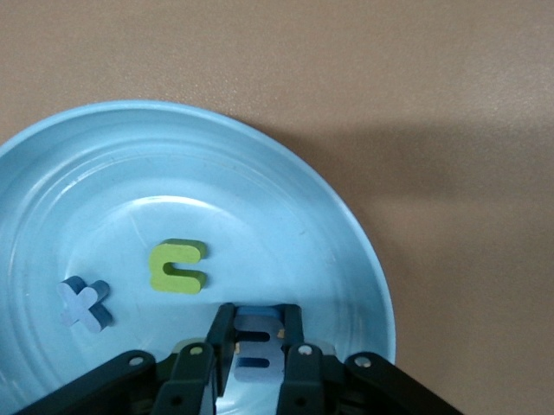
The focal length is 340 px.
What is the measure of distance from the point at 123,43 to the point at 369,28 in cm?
10.4

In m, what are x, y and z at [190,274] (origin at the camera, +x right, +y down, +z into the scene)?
(-0.041, 0.029, 0.153)

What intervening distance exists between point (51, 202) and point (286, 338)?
124 millimetres

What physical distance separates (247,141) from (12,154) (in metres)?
0.10

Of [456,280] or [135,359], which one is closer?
[135,359]

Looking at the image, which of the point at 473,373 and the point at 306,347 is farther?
the point at 473,373

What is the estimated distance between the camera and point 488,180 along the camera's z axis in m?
0.14

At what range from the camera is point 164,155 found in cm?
14.4

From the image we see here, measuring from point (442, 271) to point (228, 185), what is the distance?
0.339 ft

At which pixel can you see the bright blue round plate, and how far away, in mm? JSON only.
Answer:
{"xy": [286, 186], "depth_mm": 137}

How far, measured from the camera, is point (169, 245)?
149 mm

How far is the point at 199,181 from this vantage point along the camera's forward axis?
14.7 cm

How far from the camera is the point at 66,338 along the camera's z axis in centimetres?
17.2

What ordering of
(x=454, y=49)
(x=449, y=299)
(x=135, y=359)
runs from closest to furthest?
1. (x=135, y=359)
2. (x=454, y=49)
3. (x=449, y=299)

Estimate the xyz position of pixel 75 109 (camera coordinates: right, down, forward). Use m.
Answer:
(-0.076, -0.038, 0.124)

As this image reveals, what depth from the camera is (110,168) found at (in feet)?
0.49

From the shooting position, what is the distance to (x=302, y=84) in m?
0.14

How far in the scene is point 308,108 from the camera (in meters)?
0.14
